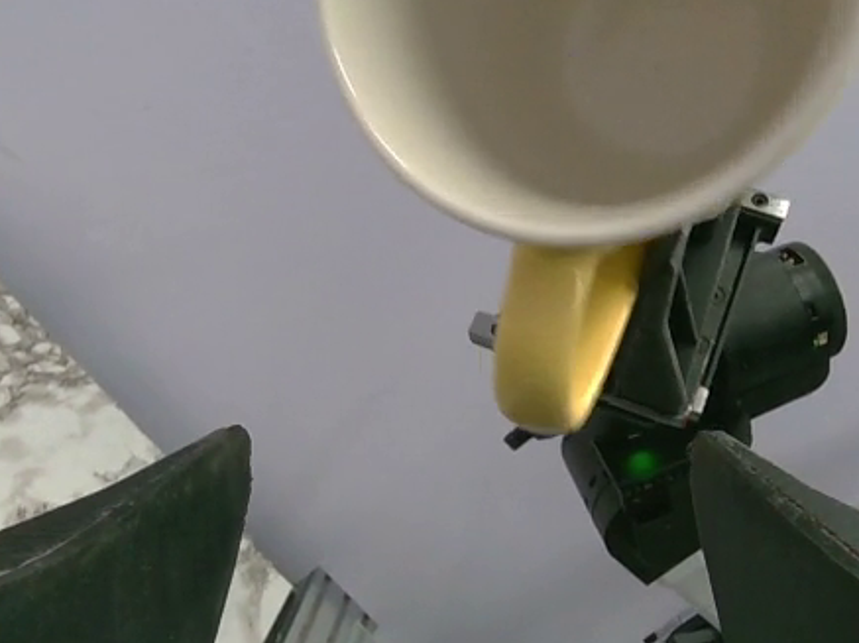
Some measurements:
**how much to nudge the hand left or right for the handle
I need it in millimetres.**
16mm to the right, approximately.

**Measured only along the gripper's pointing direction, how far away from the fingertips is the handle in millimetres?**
I'd say 6mm.

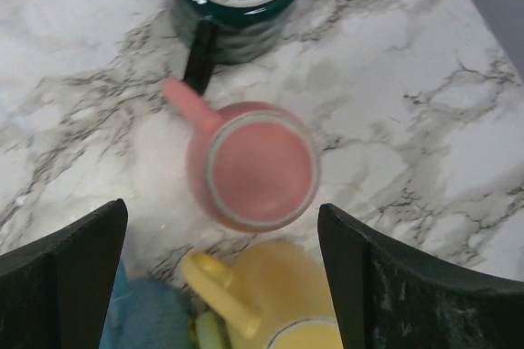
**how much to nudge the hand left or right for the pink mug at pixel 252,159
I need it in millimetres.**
15mm to the right, approximately.

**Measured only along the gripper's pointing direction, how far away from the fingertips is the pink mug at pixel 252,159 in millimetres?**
I'd say 33mm.

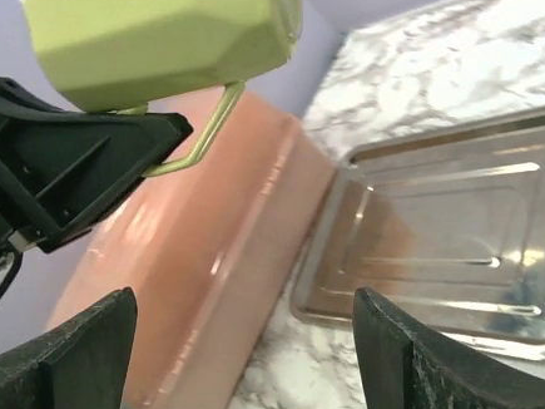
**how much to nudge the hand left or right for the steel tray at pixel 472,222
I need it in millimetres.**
225mm to the right, approximately.

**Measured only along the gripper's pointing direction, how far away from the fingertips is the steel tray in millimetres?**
I'd say 252mm.

